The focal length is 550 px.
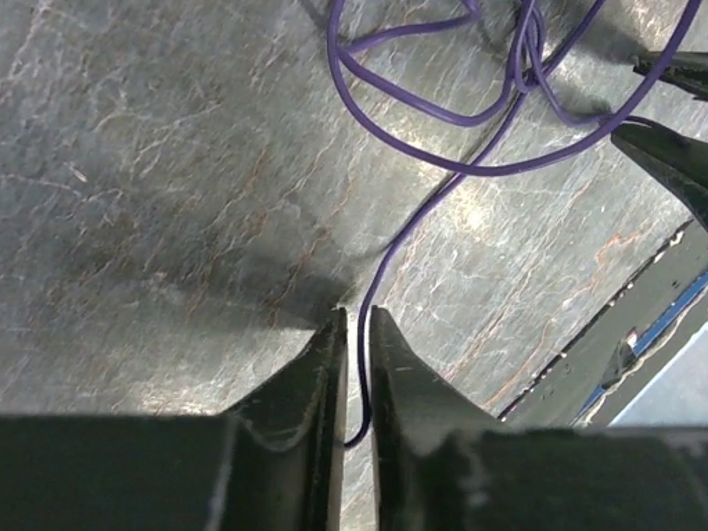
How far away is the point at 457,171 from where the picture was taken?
139mm

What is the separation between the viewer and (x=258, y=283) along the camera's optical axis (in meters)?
0.131

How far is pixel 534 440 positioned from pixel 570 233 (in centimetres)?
17.5

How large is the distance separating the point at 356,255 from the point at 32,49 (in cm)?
8.5

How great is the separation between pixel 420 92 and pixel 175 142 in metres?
0.057

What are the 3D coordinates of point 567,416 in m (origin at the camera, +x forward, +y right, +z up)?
(0.283, 0.112, -0.079)

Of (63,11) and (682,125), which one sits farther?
(682,125)

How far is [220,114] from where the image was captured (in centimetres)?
10.3

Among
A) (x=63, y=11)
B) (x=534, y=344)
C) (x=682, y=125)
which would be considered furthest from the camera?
(x=534, y=344)

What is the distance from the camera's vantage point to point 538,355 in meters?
0.234

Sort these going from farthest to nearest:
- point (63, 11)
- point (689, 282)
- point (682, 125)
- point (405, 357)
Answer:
point (689, 282) → point (682, 125) → point (405, 357) → point (63, 11)

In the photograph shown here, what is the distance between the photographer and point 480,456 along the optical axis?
32mm

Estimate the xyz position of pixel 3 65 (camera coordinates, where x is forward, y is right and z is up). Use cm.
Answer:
(8.2, -5.3, 3.0)

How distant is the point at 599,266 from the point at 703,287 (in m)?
0.108

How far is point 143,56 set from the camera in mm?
91

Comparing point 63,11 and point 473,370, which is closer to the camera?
point 63,11

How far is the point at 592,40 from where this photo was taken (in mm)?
145

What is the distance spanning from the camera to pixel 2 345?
4.19 inches

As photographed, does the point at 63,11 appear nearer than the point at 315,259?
Yes

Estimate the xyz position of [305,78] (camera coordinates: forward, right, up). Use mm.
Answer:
(108, -10, 38)

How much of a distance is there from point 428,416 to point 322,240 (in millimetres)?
65

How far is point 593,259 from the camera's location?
0.213 metres

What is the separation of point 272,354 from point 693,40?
16.4 cm
